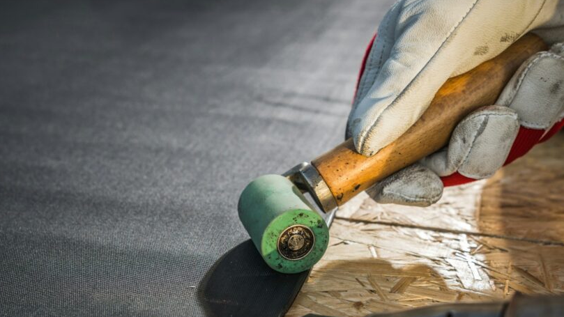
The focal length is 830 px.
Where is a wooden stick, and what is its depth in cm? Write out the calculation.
Position in the image: (427, 127)
Edges: (330, 190), (542, 42)
Size in the image = √((542 − 330)² + (190 − 42)²) = 259 px
Physical size ≈ 12.5 cm
Distance = focal length × physical size / size in the image = 830 × 12.5 / 259 = 40.1 cm
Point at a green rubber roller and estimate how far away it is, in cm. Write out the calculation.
Position in the image: (357, 171)
Edges: (254, 243), (543, 42)
Size in the image = √((543 − 254)² + (243 − 42)²) = 352 px
Physical size ≈ 16.9 cm
Distance = focal length × physical size / size in the image = 830 × 16.9 / 352 = 39.8 cm
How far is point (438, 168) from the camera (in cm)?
42.2
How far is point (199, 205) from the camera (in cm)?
46.5
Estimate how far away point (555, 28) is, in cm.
43.6
